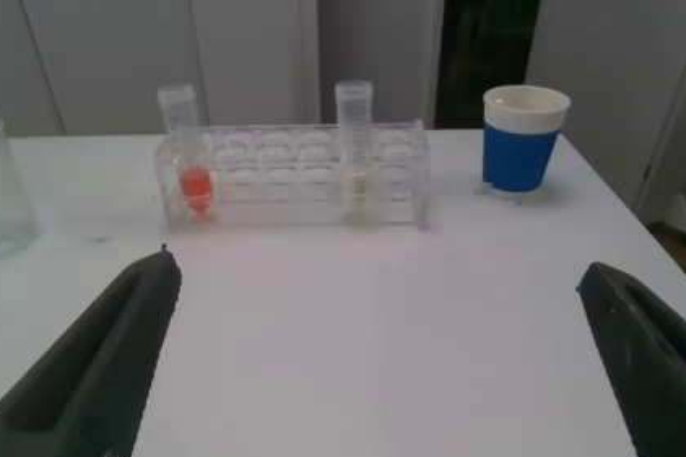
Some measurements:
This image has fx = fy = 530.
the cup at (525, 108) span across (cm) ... 6.3
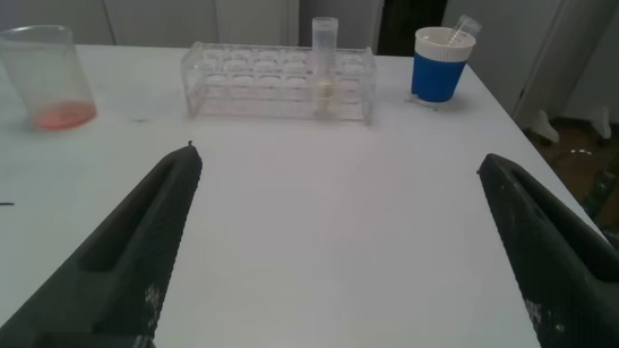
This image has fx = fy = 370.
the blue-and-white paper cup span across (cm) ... 6.3
